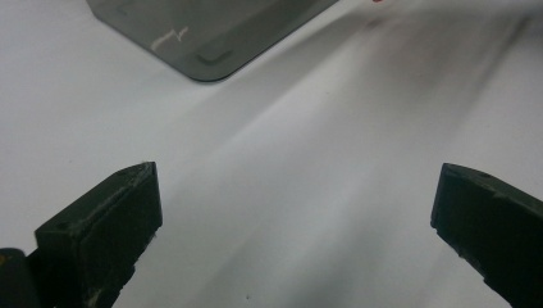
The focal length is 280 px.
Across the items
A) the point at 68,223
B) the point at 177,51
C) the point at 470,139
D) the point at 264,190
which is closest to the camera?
the point at 68,223

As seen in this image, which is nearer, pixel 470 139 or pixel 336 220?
pixel 336 220

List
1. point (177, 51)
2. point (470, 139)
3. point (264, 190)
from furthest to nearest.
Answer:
point (177, 51) > point (470, 139) > point (264, 190)

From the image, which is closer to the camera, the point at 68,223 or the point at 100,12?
the point at 68,223

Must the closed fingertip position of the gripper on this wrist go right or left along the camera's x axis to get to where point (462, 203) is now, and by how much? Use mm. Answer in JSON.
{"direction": "right", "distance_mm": 41}

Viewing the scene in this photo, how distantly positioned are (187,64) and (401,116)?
15.4 cm

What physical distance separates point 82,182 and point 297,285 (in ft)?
0.42

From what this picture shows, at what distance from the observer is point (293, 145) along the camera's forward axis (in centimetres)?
16.7

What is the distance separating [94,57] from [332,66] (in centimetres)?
18.3

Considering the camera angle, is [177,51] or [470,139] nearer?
[470,139]

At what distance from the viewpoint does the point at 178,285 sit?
124 millimetres

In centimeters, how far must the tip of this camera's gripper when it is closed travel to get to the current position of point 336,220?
4.4

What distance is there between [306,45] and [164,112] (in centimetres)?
12.1

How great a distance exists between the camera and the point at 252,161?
6.33 inches

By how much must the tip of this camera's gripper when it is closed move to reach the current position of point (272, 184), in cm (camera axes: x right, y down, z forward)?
(-0.9, 0.9, 3.9)

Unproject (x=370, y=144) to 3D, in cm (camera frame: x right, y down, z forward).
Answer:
(6.0, -0.6, 16.8)

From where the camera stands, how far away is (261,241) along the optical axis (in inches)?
5.31

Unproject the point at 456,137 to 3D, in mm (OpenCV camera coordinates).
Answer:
(114, -10, 171)

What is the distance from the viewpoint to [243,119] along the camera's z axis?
17.8cm

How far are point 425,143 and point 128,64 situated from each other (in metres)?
0.21

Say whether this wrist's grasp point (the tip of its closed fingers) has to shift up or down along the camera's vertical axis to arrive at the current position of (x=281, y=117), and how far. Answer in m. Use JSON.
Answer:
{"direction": "up", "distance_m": 0.031}

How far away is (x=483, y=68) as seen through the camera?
0.681 ft

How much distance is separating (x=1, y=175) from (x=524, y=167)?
0.975 ft

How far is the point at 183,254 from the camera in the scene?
131 millimetres

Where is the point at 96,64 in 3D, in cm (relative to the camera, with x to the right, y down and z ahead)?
(-13.2, -6.7, 20.8)

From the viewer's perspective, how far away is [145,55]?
8.42 inches

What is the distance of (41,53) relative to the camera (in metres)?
0.22
